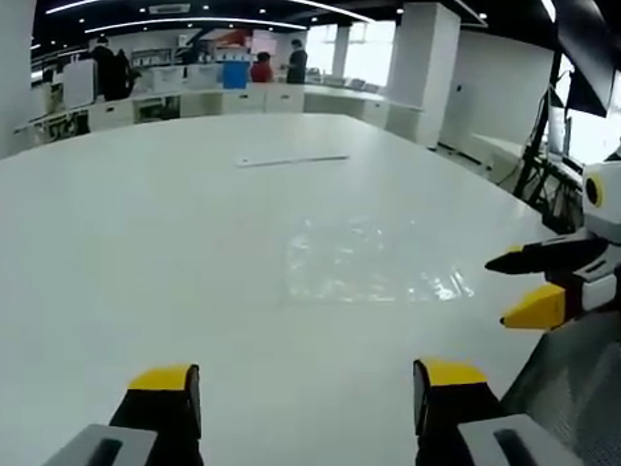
| viewer distance to point x=382, y=186 | 0.57 m |
| viewer distance to point x=139, y=88 | 1.70 m |
| viewer distance to point x=518, y=94 | 3.00 m |
